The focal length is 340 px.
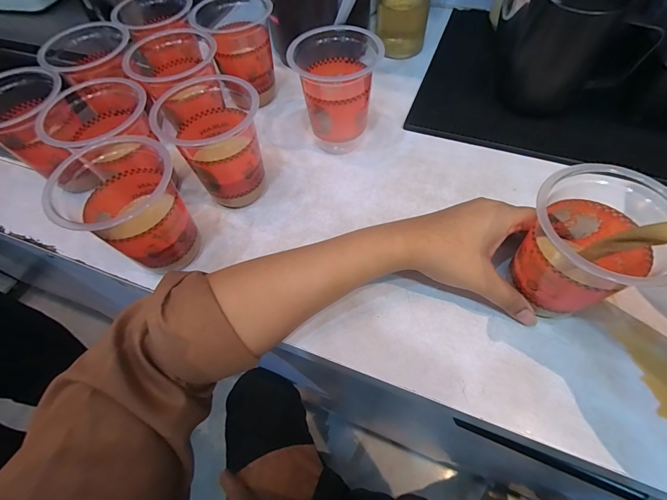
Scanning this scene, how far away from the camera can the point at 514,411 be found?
250mm

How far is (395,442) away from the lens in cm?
101.6

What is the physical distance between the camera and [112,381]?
0.22m

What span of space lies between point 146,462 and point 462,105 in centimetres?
47.9

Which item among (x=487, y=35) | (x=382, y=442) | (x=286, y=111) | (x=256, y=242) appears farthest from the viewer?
(x=382, y=442)

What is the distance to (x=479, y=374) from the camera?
0.27 m

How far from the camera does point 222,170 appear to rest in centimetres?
30.5

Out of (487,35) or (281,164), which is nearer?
(281,164)

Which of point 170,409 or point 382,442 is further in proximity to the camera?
point 382,442

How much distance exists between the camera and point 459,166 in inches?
14.91

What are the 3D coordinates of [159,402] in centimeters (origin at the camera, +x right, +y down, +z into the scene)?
(-12.0, 10.5, 23.2)

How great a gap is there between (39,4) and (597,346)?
0.97 meters

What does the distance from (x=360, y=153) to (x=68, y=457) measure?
1.192 feet

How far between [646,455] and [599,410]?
34 mm

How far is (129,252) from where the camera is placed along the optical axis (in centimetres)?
27.0

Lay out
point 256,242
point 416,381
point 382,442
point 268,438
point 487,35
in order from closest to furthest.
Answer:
point 416,381 → point 256,242 → point 487,35 → point 268,438 → point 382,442

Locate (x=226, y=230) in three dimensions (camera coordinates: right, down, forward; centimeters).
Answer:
(-11.1, -2.0, 34.9)

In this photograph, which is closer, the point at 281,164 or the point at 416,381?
the point at 416,381

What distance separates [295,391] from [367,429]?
445 millimetres

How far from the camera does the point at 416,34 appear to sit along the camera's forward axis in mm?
489

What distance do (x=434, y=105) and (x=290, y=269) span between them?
12.05 inches

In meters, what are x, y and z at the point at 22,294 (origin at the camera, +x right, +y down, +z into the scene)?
(-1.203, 0.174, 1.301)

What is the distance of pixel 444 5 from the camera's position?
0.55 meters
